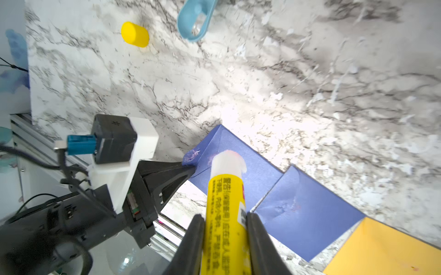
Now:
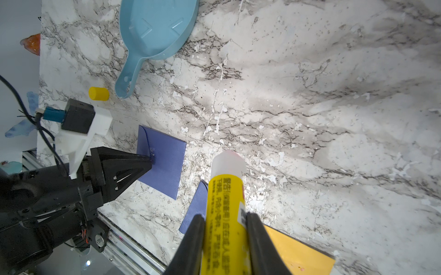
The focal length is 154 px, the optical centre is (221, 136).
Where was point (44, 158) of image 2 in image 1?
[45, 125]
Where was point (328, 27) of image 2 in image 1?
out of view
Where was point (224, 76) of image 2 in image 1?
[367, 15]
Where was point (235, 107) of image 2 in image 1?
[372, 67]
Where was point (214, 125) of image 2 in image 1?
[329, 92]
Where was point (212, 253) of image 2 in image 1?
on the gripper
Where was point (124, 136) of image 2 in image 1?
[173, 101]
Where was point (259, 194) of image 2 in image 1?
[378, 186]
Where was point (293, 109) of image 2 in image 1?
out of view
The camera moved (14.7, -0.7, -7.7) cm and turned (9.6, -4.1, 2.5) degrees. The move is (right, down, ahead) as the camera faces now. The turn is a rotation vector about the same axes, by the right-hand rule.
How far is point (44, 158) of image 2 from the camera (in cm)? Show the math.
Same point in image 1: (45, 125)
Lens distortion: small
With the camera's turn undone = (45, 125) rotated by (-9.6, 4.1, -2.5) degrees = (68, 158)
Disparity in x = 68 - 44 = 24 px
Pixels from centre = 68 - 221 = -153 px
Depth = (focal length * move right - pixels from centre * move ahead) / disparity = (154 * 14.7 - (-153) * (-7.7)) / 24 = (2263.8 - 1178.1) / 24 = 1085.7 / 24 = 45.2 cm
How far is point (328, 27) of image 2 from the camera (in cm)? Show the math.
Same point in image 1: out of view, so can't triangulate
Depth by eye: about 18.7 cm
